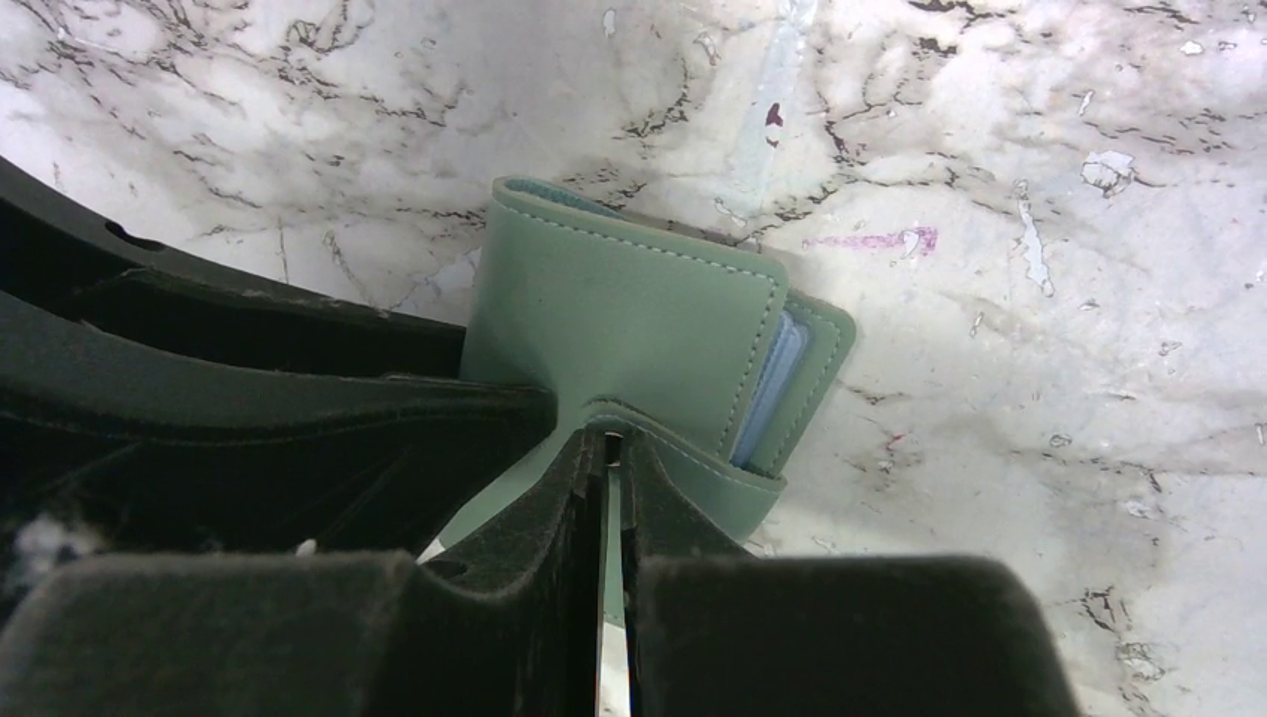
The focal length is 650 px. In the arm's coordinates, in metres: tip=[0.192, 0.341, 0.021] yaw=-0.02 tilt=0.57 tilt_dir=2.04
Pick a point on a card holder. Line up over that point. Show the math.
Card holder: at (626, 312)
Going straight down, the gripper lands at: (638, 408)
Offset right in the picture ≈ 0.002 m
Offset up in the picture ≈ 0.031 m
Picture right, in the arm's axes = (cos(yaw), sin(yaw)) = (cos(-0.02), sin(-0.02)) = (1.000, -0.020)
Picture up, in the arm's axes = (-sin(yaw), cos(yaw)) = (0.020, 1.000)
Move = offset right × picture right + offset up × picture up = 0.002 × (1.000, -0.020) + 0.031 × (0.020, 1.000) = (0.003, 0.031) m
Target = tip + move = (0.192, 0.341) + (0.003, 0.031) = (0.195, 0.372) m
Distance to move = √(0.003² + 0.031²) = 0.031 m
Lined up to begin with (within 0.02 m)? 0.031 ≥ 0.02, so no
